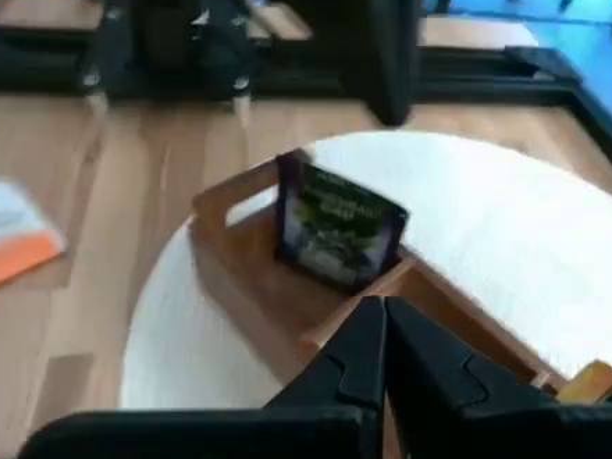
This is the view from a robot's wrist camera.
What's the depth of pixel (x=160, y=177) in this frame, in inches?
Around 12.3 inches
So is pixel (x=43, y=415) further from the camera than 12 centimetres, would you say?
Yes
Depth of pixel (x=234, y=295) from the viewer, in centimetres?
Around 22.2 centimetres
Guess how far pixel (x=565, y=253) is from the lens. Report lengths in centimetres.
Around 29.7 centimetres
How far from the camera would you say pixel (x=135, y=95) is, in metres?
Around 0.348 metres
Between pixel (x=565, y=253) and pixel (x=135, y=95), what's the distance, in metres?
Around 0.331 metres
